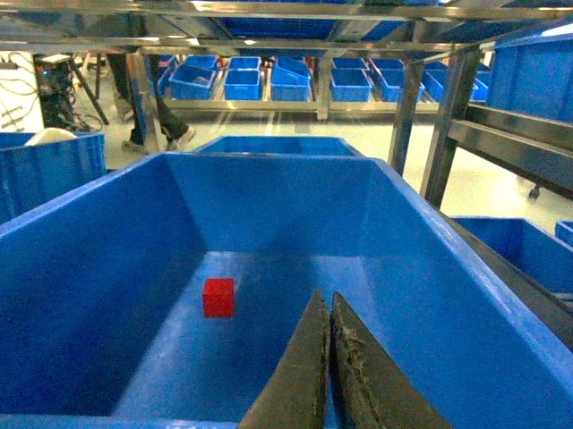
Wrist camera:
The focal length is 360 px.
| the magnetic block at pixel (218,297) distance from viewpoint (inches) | 17.1 |
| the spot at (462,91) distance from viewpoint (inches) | 33.6 |
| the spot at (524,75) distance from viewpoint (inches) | 32.2 |
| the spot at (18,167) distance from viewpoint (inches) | 26.7 |
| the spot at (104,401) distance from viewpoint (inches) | 13.0 |
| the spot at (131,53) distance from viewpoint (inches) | 33.9 |
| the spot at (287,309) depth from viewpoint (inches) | 18.4 |
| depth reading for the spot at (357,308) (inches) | 18.7 |
